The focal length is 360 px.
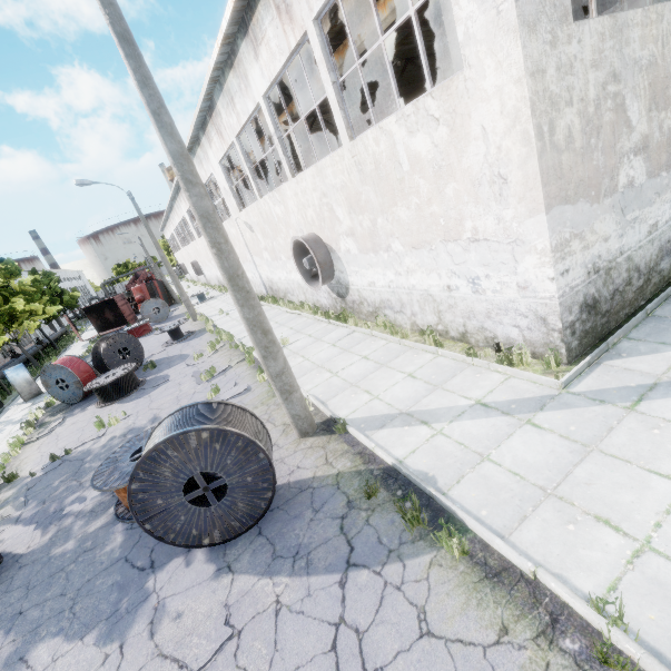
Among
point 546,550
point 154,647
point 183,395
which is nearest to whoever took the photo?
point 546,550

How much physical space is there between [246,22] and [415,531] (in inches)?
534

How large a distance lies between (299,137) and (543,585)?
18.2 metres

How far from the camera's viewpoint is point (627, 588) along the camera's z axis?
3.40 m

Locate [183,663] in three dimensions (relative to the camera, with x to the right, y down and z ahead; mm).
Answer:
(-1798, 3875, 4285)

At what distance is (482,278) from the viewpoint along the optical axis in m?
7.38

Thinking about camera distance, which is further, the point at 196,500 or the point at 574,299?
the point at 574,299

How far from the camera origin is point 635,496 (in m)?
4.12

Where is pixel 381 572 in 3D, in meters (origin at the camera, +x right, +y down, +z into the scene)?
(0.56, 2.91, 4.40)

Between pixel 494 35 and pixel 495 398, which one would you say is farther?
pixel 495 398

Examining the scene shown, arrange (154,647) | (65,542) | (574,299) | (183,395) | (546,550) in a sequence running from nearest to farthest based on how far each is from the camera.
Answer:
1. (546,550)
2. (154,647)
3. (574,299)
4. (65,542)
5. (183,395)

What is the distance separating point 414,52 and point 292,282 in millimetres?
15055

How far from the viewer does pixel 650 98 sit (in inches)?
257

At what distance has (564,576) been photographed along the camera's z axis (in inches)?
144

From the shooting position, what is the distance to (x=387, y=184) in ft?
27.8

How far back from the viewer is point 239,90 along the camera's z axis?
12.8m

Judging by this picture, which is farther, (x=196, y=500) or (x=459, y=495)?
(x=196, y=500)

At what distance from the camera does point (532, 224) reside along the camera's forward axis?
19.4 ft

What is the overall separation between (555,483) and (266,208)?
1496 cm

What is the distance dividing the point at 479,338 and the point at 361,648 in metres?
6.37

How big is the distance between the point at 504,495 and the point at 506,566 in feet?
3.15

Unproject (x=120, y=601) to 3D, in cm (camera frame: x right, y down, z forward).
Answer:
(-321, 398, 544)

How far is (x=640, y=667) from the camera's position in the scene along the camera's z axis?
115 inches
